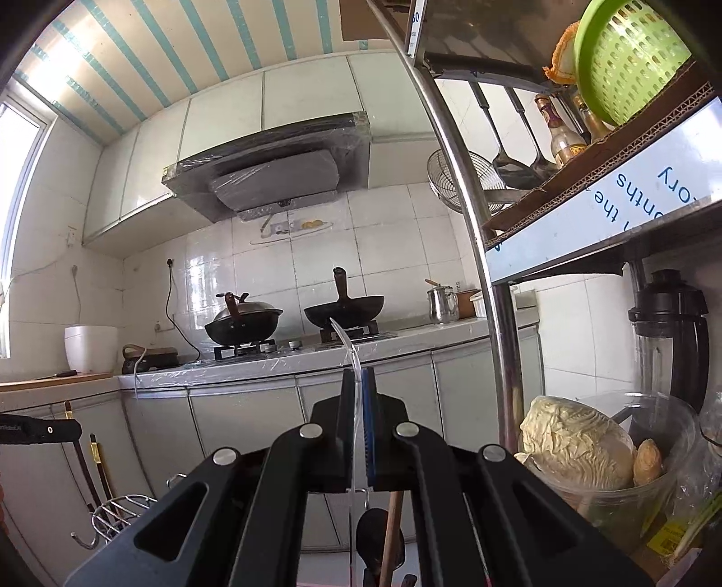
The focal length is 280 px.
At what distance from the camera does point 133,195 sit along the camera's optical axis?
3.279 feet

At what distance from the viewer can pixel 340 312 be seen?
3.196ft

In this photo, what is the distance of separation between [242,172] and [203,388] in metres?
0.90

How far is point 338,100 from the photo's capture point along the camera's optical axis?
101.7 cm

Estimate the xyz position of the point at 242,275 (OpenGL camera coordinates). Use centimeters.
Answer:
(-61.7, 16.8, -137.8)

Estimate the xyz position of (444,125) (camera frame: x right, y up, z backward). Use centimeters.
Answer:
(12.6, 27.0, -33.6)

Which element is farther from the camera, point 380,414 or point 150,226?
point 150,226

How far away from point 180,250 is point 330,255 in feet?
3.05

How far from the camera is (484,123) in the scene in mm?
774

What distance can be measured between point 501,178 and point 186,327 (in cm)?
158.6

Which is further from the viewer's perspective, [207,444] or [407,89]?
[407,89]

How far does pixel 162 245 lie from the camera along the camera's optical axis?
139.3 centimetres

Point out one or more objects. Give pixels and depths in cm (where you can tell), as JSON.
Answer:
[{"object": "dark spoon", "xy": [372, 531]}, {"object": "green basket", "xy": [627, 54]}, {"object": "wooden handle", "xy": [392, 519], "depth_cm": 11.8}, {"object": "steel shelf post", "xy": [487, 271], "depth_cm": 32.2}, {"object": "thin clear plastic utensil", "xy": [346, 343]}]

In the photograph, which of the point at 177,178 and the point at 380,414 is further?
the point at 177,178

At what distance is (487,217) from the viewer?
0.32 meters

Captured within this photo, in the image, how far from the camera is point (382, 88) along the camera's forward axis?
1.02m

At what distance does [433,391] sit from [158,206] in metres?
1.42

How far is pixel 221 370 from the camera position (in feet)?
2.52
